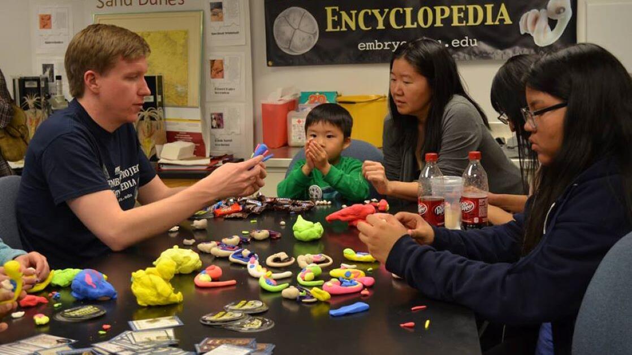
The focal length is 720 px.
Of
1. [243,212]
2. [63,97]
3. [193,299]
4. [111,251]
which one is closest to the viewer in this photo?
[193,299]

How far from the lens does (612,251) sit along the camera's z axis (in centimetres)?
148

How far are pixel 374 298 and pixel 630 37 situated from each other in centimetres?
337

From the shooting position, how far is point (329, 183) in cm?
295

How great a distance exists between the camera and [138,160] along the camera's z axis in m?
2.69

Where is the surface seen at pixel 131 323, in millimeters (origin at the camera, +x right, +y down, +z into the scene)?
(-386, 305, 1497)

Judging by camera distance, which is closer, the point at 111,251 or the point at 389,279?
the point at 389,279

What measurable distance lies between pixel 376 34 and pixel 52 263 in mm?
3002

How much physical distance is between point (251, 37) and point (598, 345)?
12.3 ft

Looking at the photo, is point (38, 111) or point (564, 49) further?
point (38, 111)

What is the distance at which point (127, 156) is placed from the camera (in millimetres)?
2547

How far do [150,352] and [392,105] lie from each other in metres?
2.10

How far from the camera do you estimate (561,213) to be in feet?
5.24

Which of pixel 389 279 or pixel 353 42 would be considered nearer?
pixel 389 279

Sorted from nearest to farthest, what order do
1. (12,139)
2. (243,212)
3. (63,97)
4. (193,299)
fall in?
(193,299)
(243,212)
(12,139)
(63,97)

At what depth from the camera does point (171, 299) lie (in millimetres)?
1610

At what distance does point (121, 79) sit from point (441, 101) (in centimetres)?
139

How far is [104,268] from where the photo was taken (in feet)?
6.38

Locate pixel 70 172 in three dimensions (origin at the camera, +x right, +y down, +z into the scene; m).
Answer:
(-0.74, -0.02, 2.15)

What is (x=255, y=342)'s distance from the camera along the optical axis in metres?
1.36

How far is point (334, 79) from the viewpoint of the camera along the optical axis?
4.76 metres

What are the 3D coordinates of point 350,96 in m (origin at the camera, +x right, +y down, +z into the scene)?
(0.22, -0.52, 4.59)

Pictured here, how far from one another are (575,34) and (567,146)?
3.01m
